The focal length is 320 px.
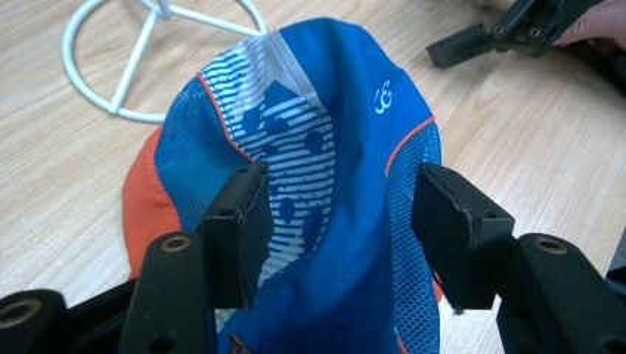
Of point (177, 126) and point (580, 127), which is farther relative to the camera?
point (580, 127)

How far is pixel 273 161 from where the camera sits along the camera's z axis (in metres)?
0.153

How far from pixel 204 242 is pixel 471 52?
0.233 meters

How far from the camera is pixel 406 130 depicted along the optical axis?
14.3 cm

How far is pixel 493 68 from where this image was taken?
25.9cm

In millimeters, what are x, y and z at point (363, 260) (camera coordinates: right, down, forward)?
(16, 26, 100)

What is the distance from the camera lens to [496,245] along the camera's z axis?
0.071 metres

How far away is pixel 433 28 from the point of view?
0.880ft

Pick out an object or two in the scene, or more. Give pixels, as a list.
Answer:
- cap [347,148]

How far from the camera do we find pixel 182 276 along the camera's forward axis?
6.0 centimetres

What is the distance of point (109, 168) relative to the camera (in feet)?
0.619

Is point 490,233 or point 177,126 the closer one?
point 490,233

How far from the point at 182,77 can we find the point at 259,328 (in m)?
0.181

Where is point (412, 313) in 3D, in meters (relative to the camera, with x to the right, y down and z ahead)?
(0.035, 0.047, 0.109)

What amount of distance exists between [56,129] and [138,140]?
49mm

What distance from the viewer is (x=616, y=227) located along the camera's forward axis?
0.701ft

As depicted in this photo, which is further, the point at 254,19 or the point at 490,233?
the point at 254,19

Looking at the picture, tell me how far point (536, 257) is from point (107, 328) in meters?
0.086
